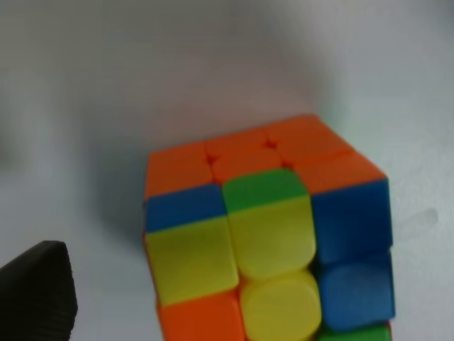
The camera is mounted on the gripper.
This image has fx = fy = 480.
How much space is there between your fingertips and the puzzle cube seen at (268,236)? Looks like 0.016 m.
